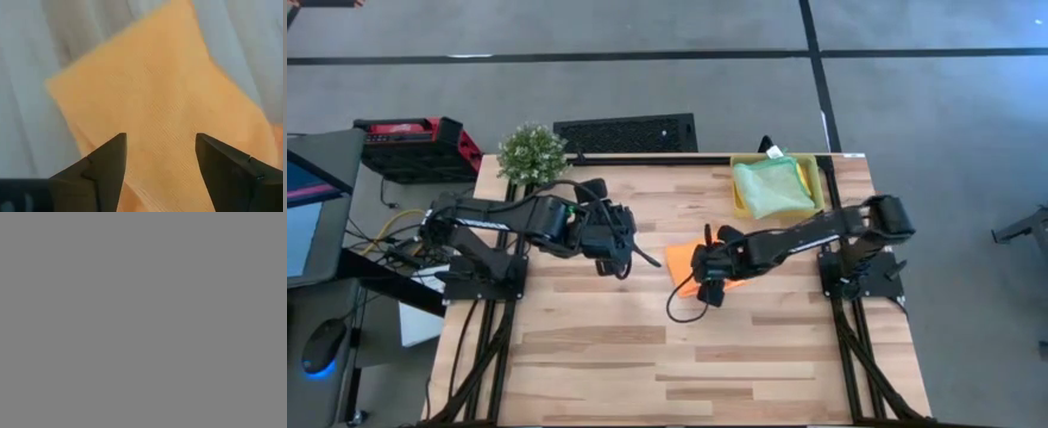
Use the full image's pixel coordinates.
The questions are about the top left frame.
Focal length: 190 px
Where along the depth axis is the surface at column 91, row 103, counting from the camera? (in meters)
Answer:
0.161 meters or so.
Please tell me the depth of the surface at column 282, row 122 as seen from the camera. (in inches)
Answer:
The depth is 7.5 inches.
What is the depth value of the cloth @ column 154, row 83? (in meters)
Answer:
Around 0.171 meters.
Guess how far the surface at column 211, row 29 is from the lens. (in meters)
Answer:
0.190 meters, roughly.
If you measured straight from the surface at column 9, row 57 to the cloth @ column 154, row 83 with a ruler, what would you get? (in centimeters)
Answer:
Approximately 12.6 centimeters.
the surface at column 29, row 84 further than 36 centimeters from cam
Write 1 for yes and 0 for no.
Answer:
0
